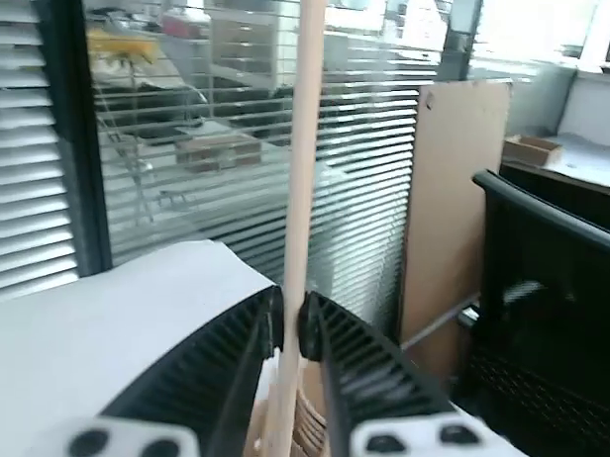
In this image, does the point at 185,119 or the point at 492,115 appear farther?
the point at 492,115

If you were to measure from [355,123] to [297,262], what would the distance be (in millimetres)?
888

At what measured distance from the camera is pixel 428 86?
1030 mm

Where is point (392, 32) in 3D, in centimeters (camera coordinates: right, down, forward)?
(18.8, -42.1, 95.5)

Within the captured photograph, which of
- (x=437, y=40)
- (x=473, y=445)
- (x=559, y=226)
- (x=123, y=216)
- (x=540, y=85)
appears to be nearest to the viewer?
(x=473, y=445)

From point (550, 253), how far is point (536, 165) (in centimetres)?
98.0

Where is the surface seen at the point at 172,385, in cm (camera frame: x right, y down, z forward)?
(-2.7, 3.2, 9.1)

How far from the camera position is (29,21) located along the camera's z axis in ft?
1.661

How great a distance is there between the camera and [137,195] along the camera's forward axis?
0.691 m

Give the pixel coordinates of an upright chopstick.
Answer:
(307, 137)

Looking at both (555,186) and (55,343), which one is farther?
(555,186)

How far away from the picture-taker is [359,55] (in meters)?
0.918

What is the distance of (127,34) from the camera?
0.601 metres

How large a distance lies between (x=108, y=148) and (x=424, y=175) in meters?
0.744

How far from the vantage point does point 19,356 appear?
0.495 m

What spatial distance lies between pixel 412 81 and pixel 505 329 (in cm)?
61.5

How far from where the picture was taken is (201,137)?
737mm

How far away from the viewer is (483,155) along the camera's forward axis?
4.131 ft
